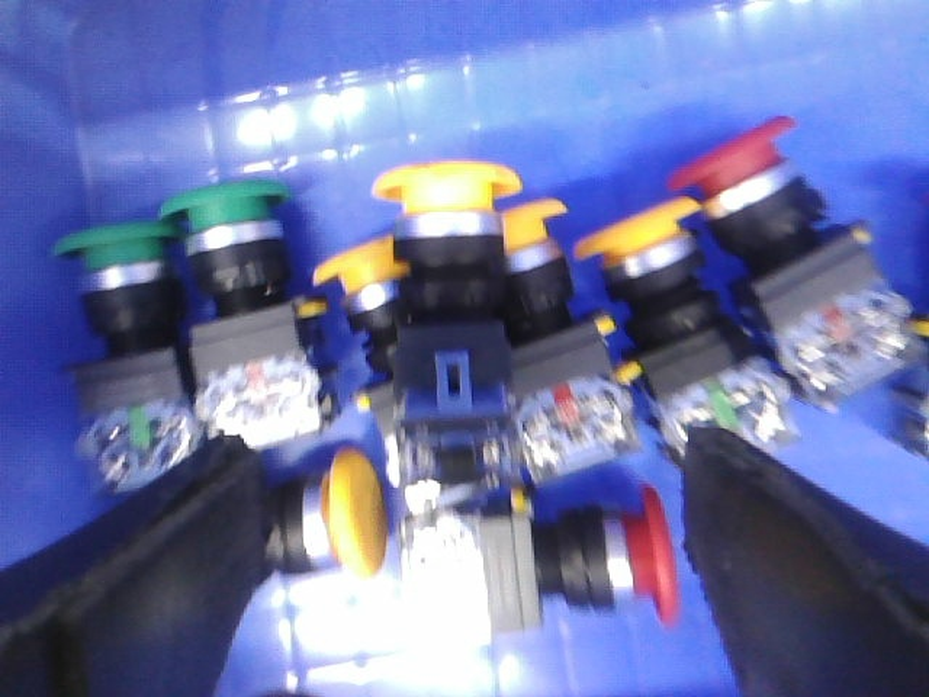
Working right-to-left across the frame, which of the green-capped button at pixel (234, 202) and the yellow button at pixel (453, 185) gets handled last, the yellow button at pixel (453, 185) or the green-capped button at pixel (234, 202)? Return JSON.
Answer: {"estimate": "the green-capped button"}
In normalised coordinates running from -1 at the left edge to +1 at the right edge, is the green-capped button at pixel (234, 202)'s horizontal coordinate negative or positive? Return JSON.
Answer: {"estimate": "negative"}
